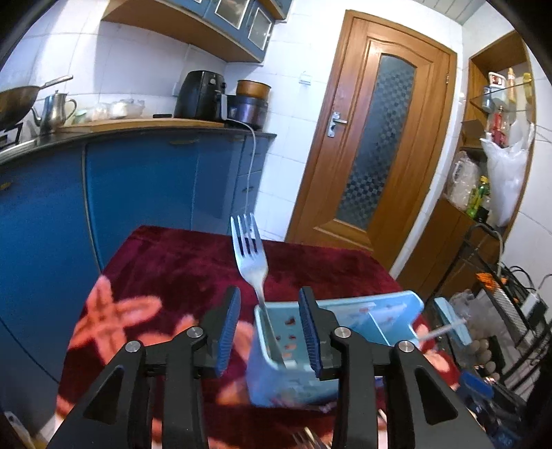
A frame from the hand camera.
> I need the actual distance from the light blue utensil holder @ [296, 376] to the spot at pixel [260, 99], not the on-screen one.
About 136.7 cm
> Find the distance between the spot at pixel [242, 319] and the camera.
About 26.6 cm
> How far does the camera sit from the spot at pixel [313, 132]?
About 127.3 cm
